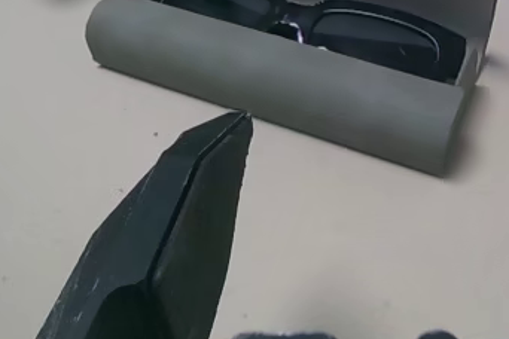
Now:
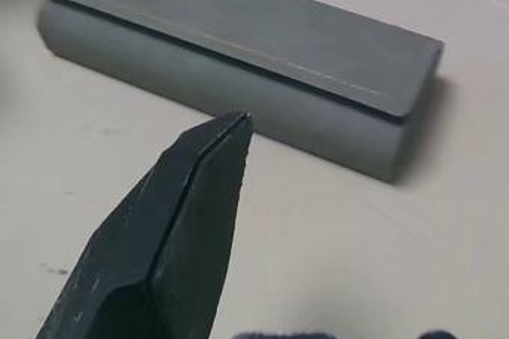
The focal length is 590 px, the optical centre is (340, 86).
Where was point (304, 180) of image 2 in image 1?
[353, 177]
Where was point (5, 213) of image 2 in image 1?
[59, 212]
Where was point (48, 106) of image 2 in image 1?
[97, 114]
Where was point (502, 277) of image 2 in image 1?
out of view
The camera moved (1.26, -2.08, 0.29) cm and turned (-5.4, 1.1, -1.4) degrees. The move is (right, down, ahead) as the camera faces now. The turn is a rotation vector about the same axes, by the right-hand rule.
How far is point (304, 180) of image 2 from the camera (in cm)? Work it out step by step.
Match in image 1: (353, 177)
Lens distortion: small
Without the rotation = (353, 177) rotated by (5.4, -1.1, 1.4) degrees = (340, 121)
Parallax in y = 121 - 180 = -59 px
Pixels from centre = 121 - 86 = 35 px
Depth = (focal length · move down - pixels from centre · move ahead) / parallax = (590 · (-2.08) - 35 · 0.29) / (-59) = (-1227.2 - 10.15) / (-59) = -1237.35 / (-59) = 21.0 cm
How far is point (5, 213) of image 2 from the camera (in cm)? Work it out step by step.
Match in image 1: (59, 212)
Lens distortion: small
Without the rotation = (59, 212) rotated by (5.4, -1.1, 1.4) degrees = (47, 149)
Parallax in y = 149 - 213 = -64 px
Pixels from centre = 149 - 86 = 63 px
Depth = (focal length · move down - pixels from centre · move ahead) / parallax = (590 · (-2.08) - 63 · 0.29) / (-64) = (-1227.2 - 18.27) / (-64) = -1245.47 / (-64) = 19.5 cm
